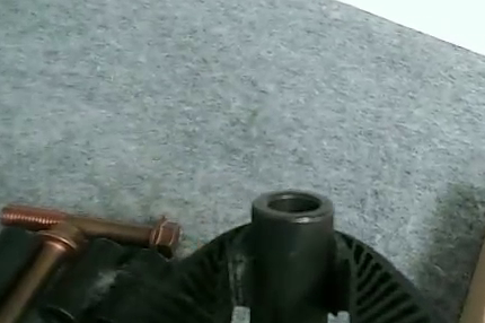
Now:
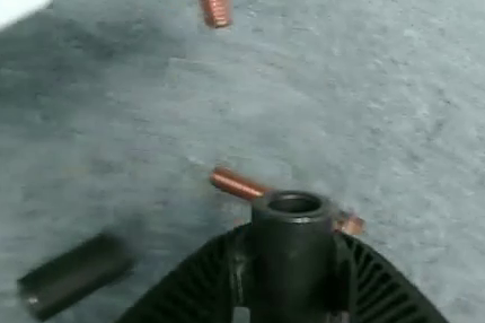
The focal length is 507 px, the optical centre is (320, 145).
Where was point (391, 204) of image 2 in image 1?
[212, 201]
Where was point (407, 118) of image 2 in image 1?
[222, 113]
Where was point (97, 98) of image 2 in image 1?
out of view
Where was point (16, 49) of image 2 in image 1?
out of view
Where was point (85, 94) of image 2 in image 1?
out of view
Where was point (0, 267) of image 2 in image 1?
out of view
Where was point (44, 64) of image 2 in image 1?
out of view
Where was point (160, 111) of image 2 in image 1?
out of view
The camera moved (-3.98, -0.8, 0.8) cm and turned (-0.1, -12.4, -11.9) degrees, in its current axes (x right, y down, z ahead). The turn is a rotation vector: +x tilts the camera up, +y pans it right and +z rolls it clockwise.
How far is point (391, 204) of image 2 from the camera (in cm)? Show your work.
In image 1: (212, 201)
Lens distortion: small
Corrected for the turn = (212, 201) rotated by (0.1, 12.4, 11.9) degrees = (314, 187)
Parallax in x = 314 − 391 = -77 px
Pixels from centre = 314 − 320 = -6 px
Depth = (focal length × move right − pixels from centre × move ahead) / parallax = (507 × (-3.98) − (-6) × 0.8) / (-77) = (-2017.86 − (-4.8)) / (-77) = -2013.06 / (-77) = 26.1 cm
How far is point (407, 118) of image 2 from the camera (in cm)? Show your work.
In image 1: (222, 113)
Lens distortion: small
Corrected for the turn = (222, 113) rotated by (0.1, 12.4, 11.9) degrees = (341, 105)
Parallax in x = 341 − 407 = -66 px
Pixels from centre = 341 − 320 = 21 px
Depth = (focal length × move right − pixels from centre × move ahead) / parallax = (507 × (-3.98) − 21 × 0.8) / (-66) = (-2017.86 − 16.8) / (-66) = -2034.66 / (-66) = 30.8 cm
